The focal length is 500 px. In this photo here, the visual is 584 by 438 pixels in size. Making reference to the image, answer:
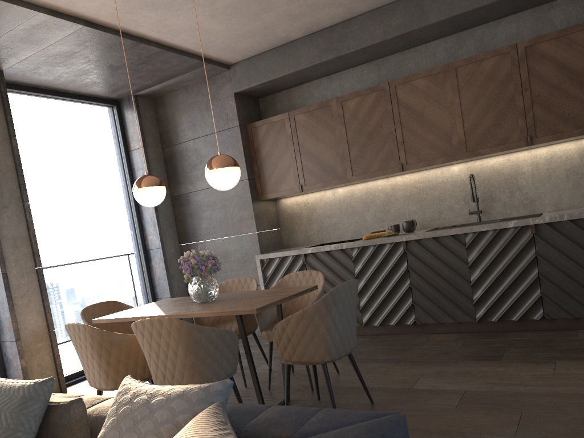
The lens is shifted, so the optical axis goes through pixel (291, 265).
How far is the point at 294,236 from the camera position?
236 inches

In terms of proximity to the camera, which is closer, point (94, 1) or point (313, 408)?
point (313, 408)

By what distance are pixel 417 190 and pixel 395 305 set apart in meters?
1.23

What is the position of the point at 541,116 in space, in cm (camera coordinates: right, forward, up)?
(209, 421, 125)

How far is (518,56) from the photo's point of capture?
4.23 meters

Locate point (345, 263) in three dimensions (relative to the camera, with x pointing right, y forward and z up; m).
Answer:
(0.54, 5.08, 0.01)

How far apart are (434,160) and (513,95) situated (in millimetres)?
837

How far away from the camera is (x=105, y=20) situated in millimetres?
4018

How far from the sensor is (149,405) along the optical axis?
5.52 feet

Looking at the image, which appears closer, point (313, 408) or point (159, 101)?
point (313, 408)

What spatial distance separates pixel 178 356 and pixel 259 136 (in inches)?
138

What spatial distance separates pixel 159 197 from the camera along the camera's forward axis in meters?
3.69

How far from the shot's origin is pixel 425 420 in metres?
2.86

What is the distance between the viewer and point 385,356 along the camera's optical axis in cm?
425

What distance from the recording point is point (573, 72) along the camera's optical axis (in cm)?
405

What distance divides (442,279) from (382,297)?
623mm

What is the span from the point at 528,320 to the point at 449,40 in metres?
2.71

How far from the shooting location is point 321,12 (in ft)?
14.9

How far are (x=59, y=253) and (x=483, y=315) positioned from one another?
165 inches

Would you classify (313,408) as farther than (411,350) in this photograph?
No

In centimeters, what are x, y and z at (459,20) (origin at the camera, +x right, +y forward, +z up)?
(147, 443, 216)

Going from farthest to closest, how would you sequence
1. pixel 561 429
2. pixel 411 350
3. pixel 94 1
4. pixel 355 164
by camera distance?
pixel 355 164
pixel 411 350
pixel 94 1
pixel 561 429

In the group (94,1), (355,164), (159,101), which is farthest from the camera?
(159,101)
